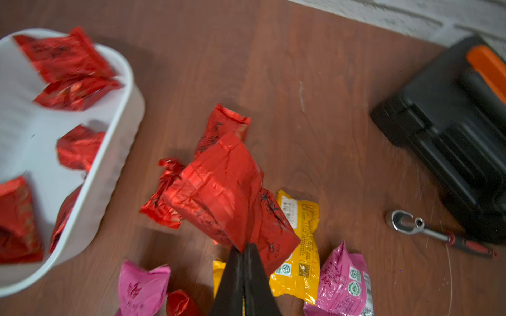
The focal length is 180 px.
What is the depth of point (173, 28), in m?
0.302
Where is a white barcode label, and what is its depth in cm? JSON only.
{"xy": [288, 203], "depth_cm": 22.6}
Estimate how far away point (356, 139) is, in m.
0.284
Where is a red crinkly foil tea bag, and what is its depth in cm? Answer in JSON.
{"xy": [218, 195], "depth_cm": 8.2}
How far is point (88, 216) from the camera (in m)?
0.191
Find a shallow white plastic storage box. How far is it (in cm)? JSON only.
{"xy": [53, 122], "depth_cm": 24.3}
